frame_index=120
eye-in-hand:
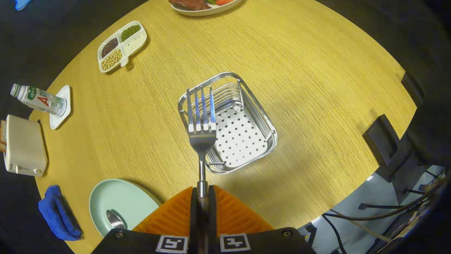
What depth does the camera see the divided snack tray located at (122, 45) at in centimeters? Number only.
37.2
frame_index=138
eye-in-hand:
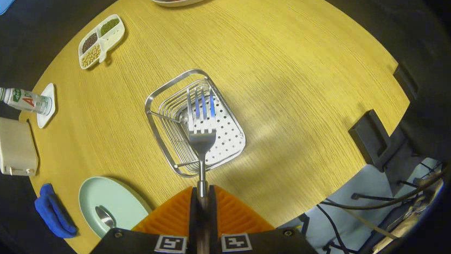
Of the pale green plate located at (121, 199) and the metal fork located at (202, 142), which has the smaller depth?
metal fork
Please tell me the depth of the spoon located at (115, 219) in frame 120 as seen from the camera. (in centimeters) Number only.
25.6
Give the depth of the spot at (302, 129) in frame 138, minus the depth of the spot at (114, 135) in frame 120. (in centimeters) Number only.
-6.7
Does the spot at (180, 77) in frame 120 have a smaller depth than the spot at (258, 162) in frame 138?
No.
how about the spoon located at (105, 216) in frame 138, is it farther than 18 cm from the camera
Yes.
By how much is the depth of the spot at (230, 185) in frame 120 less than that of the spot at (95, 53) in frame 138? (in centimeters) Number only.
6.8
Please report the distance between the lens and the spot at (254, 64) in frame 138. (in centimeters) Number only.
27.2
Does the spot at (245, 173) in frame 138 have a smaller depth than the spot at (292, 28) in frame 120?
Yes.
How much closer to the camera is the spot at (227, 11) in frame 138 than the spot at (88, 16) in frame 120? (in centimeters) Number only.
5.0
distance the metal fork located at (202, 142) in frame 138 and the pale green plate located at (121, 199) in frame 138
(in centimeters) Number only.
24.7
